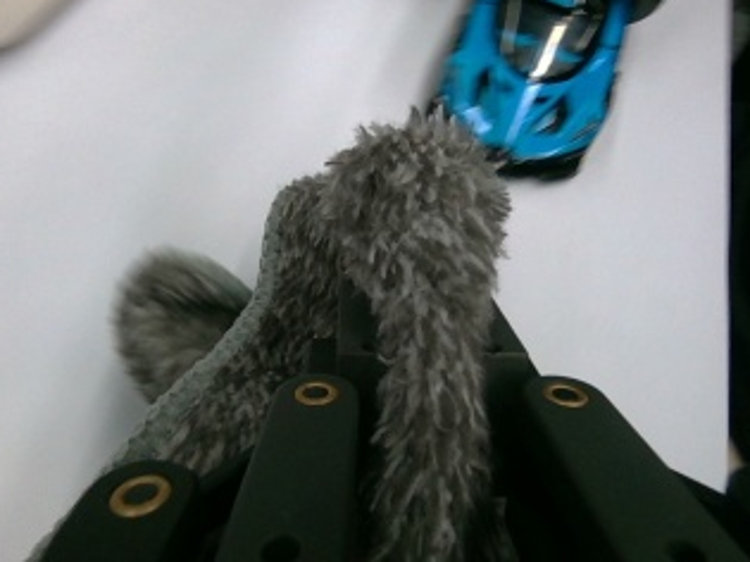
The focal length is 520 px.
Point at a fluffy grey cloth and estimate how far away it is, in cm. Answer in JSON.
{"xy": [391, 222], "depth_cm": 7.8}
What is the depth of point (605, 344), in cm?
19.1
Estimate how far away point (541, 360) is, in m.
0.187
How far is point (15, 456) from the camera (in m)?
0.161
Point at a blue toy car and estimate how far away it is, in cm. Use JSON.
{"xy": [527, 79], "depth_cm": 20.1}
